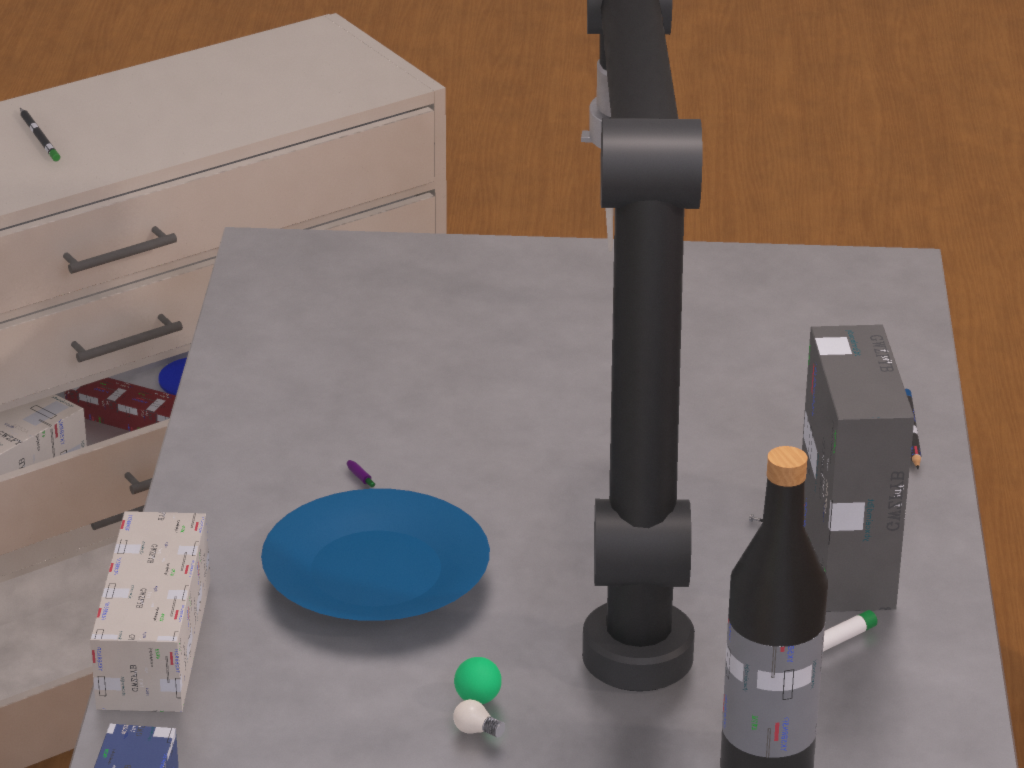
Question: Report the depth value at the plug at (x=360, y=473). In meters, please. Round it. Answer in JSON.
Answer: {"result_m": 2.7}

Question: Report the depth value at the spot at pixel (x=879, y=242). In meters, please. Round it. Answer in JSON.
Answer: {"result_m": 4.3}

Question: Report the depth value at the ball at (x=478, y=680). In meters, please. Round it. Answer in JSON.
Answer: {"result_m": 2.4}

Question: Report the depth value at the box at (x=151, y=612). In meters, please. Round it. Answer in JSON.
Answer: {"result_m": 2.4}

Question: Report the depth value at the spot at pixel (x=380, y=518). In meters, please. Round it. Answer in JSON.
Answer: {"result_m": 2.6}

